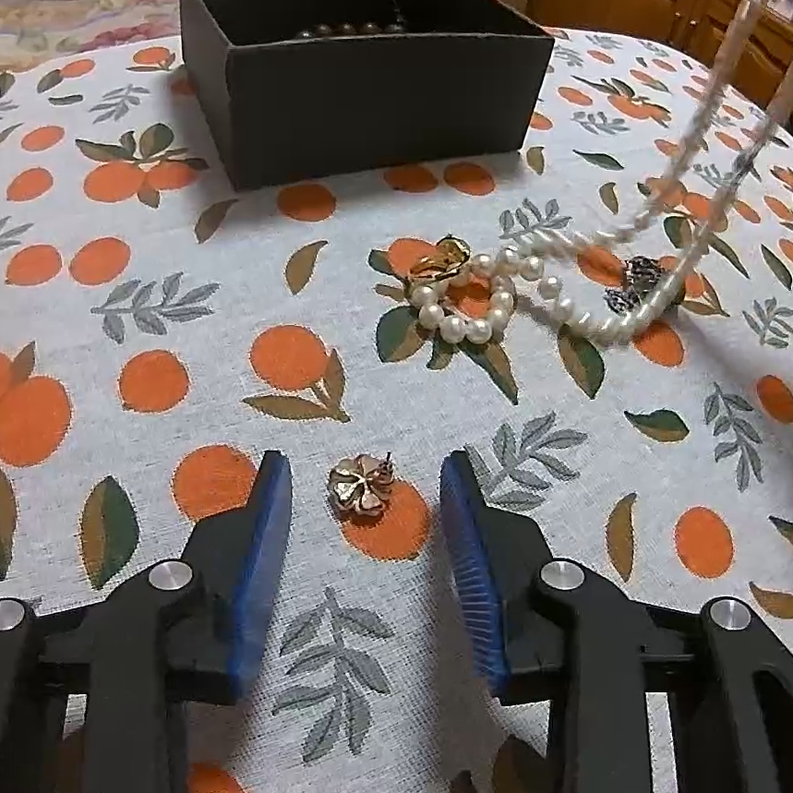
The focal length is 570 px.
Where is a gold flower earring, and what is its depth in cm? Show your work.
Location: (362, 485)
Edges: (327, 490), (393, 488)
Span in the image = √((393 − 327)² + (490 − 488)²) = 66 px
Actual span ≈ 1.6 cm
Distance = focal length × actual span / span in the image = 570 × 1.6 / 66 = 13.8 cm
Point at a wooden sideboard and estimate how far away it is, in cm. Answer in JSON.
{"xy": [692, 5], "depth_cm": 115.0}
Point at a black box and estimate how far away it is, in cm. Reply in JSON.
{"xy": [360, 69], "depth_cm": 17.6}
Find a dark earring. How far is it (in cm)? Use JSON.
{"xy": [637, 282], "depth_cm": 19.2}
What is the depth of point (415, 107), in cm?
19.7
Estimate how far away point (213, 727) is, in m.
0.092
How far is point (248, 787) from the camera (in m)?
0.084
